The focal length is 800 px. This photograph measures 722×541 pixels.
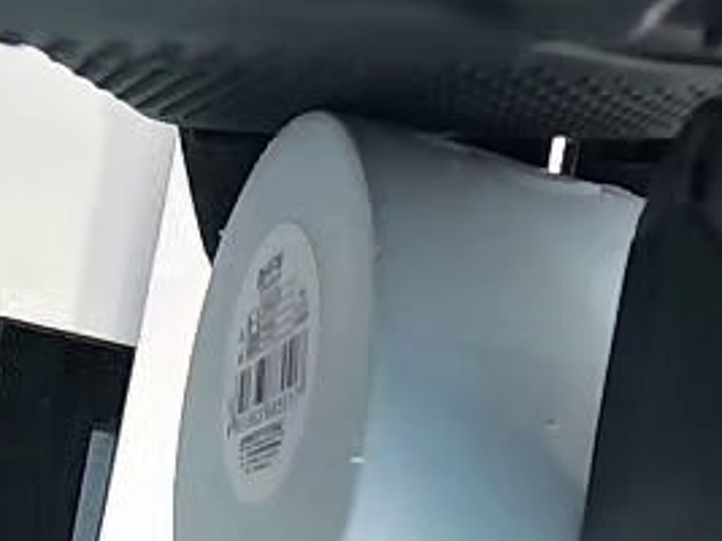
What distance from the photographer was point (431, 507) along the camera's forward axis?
0.065 metres

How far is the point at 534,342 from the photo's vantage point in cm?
7.0

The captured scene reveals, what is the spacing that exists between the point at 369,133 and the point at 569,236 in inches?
0.88

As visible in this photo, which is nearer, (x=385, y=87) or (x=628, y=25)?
(x=628, y=25)

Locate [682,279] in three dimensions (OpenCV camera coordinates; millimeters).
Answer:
(23, 1, 55)

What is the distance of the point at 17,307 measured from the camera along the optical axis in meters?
0.647

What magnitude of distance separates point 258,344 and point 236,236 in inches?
0.68

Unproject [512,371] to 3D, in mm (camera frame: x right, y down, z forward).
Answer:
(13, 9, 69)

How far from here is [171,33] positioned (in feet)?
0.205

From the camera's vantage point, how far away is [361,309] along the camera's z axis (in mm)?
69

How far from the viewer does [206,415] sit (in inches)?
3.78

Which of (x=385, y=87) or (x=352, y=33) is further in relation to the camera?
(x=385, y=87)

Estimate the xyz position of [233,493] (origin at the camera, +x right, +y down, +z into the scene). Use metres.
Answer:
(-0.013, 0.024, 0.085)

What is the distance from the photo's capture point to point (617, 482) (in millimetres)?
61

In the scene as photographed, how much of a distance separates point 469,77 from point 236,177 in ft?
0.148

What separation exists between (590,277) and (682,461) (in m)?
0.025

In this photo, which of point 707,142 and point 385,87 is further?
point 385,87

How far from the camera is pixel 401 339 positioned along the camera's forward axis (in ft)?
0.221

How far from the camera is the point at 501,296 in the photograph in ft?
0.235

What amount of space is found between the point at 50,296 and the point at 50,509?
17.6 cm
